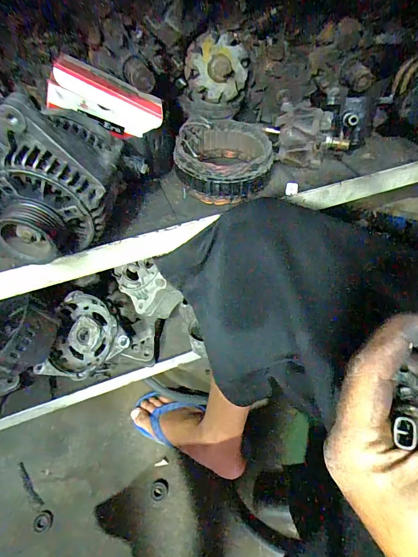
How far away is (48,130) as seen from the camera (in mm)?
297

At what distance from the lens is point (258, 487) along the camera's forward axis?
2.058 ft

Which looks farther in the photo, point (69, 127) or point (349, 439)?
point (69, 127)

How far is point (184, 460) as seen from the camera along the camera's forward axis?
26.53 inches

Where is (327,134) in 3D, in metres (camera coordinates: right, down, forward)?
(0.158, -0.192, 0.458)

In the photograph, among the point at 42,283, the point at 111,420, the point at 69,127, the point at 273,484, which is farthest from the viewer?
the point at 111,420

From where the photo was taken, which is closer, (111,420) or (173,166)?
(173,166)

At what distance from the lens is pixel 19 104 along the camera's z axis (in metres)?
0.279

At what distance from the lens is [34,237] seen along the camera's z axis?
325 mm

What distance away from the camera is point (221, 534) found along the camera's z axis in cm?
59.9

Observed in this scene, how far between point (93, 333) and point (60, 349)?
0.072 meters

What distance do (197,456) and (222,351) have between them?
25.6cm

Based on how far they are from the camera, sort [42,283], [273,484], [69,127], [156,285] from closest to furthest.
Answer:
[69,127]
[42,283]
[156,285]
[273,484]

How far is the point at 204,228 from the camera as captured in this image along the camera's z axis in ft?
1.387

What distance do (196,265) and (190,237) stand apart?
0.141ft

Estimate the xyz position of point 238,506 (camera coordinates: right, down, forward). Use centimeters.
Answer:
(5.3, 41.5, 62.5)

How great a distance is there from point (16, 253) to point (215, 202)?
24.2 cm

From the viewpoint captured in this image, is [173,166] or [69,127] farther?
[173,166]

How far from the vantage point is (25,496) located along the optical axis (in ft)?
2.111

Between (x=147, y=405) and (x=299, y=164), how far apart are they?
1.797 feet

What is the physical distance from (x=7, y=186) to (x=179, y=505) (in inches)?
24.00

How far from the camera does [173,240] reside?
0.423 metres

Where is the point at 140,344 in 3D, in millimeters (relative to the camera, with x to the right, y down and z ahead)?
(-128, 123, 636)
